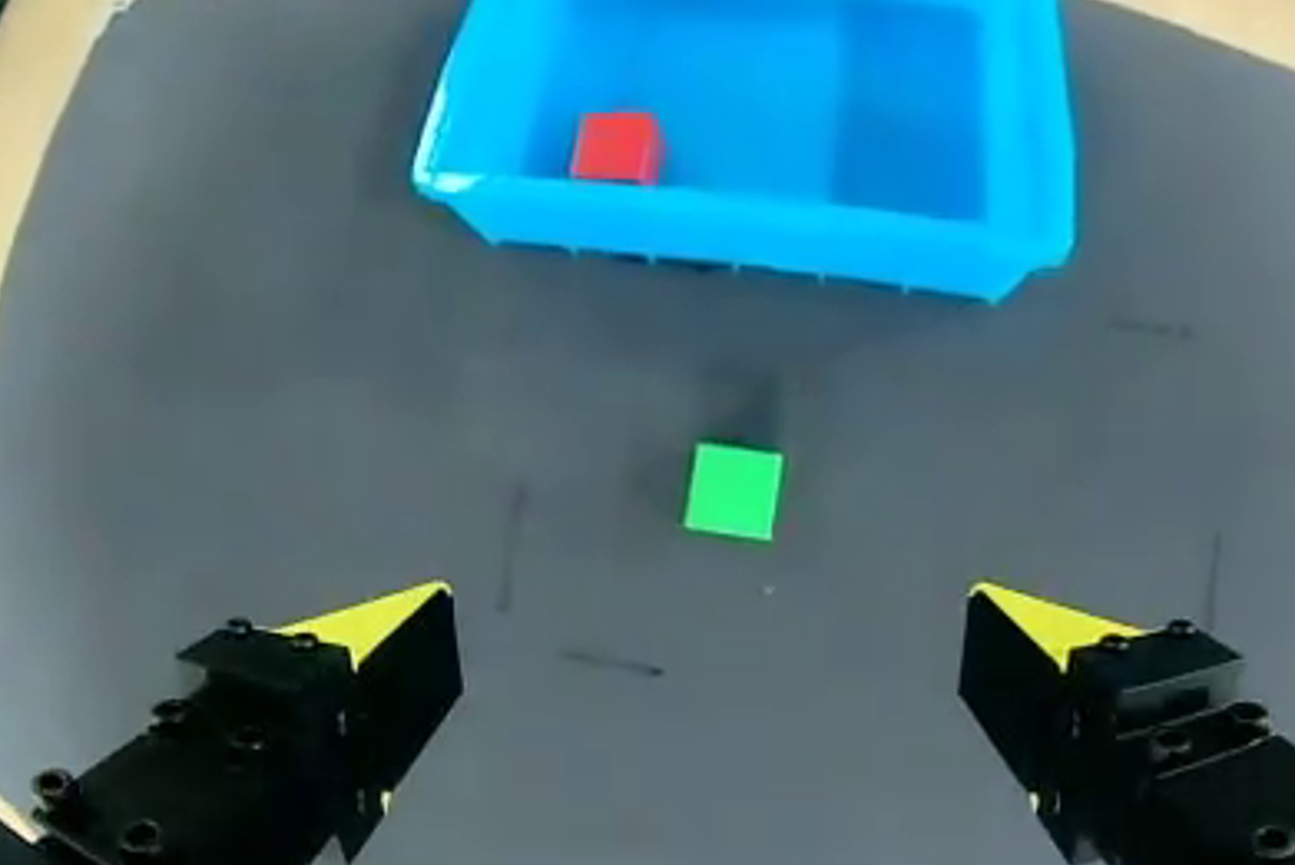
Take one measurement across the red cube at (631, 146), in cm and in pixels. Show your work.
Actual size ≈ 3.4 cm
Edges: (577, 141), (663, 149)
Size in the image = √((663 - 577)² + (149 - 141)²) = 86 px
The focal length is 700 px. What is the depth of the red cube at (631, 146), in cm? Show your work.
Distance = focal length × actual size / size in the image = 700 × 3.4 / 86 = 27.7 cm
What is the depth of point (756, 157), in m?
0.292
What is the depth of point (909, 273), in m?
0.259
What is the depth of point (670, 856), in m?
0.233
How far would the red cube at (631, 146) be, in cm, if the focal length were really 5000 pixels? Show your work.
Distance = focal length × actual size / size in the image = 5000 × 3.4 / 86 = 197.7 cm
